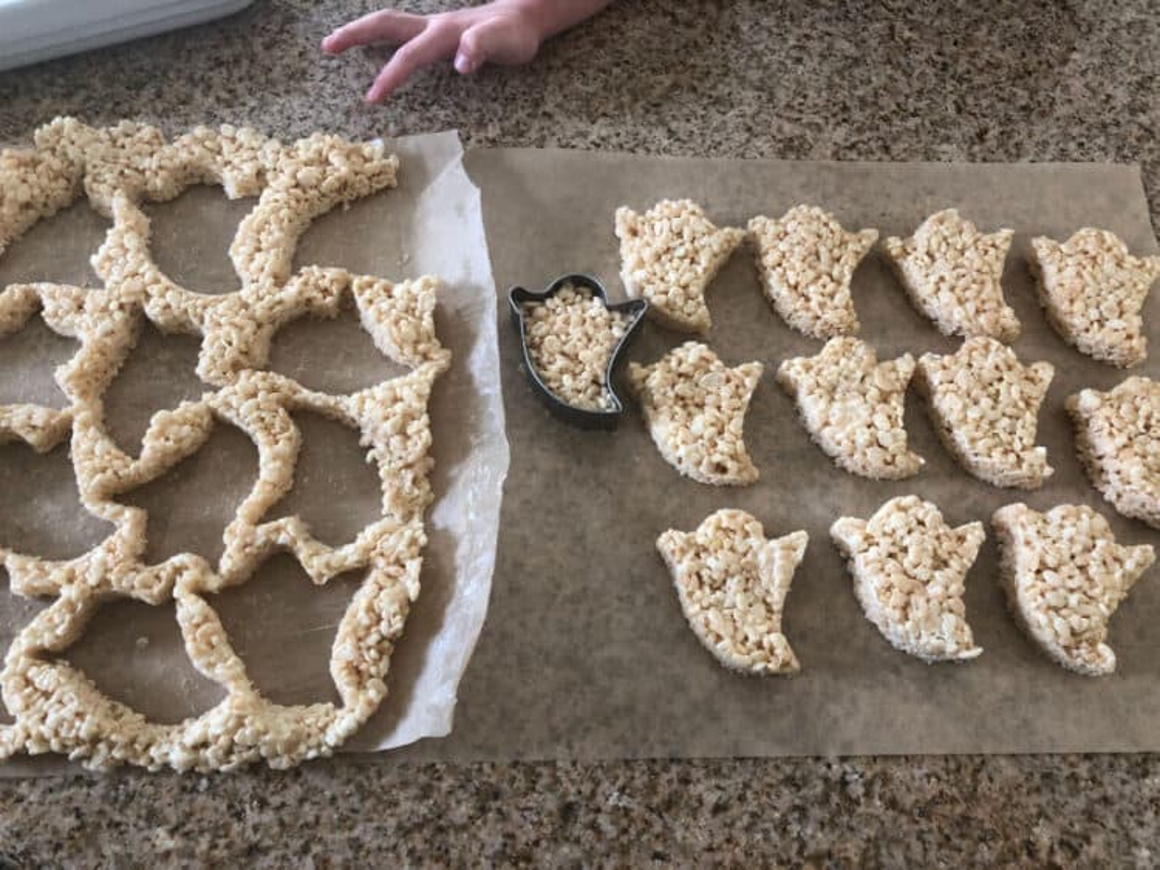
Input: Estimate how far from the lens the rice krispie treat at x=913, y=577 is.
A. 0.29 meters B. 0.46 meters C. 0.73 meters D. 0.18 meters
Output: C
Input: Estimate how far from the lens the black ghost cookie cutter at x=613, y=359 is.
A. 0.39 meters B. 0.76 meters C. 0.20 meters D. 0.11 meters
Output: B
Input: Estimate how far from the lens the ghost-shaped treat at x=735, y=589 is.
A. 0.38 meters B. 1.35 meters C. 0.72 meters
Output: C
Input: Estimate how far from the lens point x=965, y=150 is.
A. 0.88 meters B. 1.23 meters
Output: A
